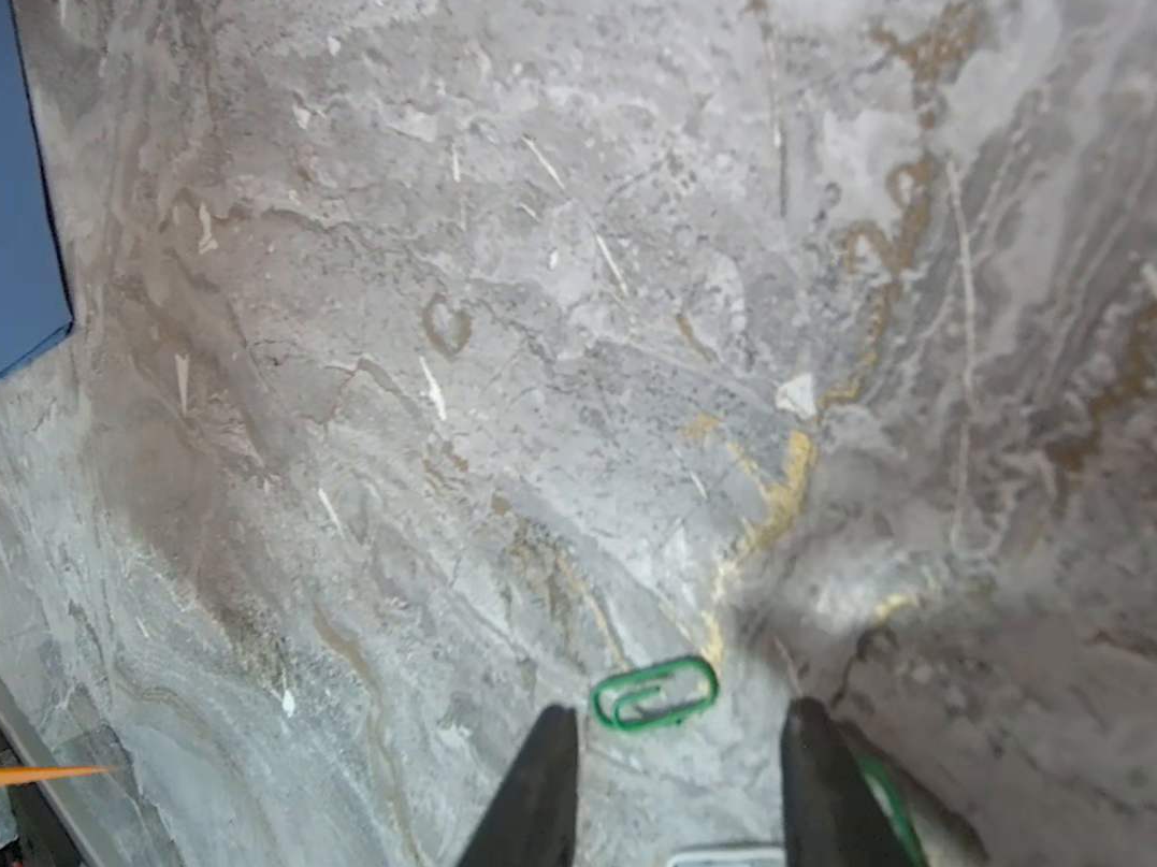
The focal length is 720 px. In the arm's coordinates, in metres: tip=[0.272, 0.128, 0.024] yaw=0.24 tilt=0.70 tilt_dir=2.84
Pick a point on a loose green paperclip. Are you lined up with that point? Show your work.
Loose green paperclip: at (656, 692)
Spot straight below the gripper: (754, 685)
Gap right in the image ≈ -0.018 m
Gap up in the image ≈ -0.008 m
Image right, in the arm's axes = (cos(yaw), sin(yaw)) = (cos(0.24), sin(0.24)) = (0.971, 0.238)
Image up, in the arm's axes = (-sin(yaw), cos(yaw)) = (-0.238, 0.971)
Move = gap right × image right + gap up × image up = -0.018 × (0.971, 0.238) + (-0.008) × (-0.238, 0.971) = (-0.016, -0.012) m
Target = tip + move = (0.272, 0.128) + (-0.016, -0.012) = (0.256, 0.116) m
Length of the move = √((-0.016)² + (-0.012)²) = 0.02000 m
Lined up (within 0.02 m)? 0.02000 ≥ 0.02, so no
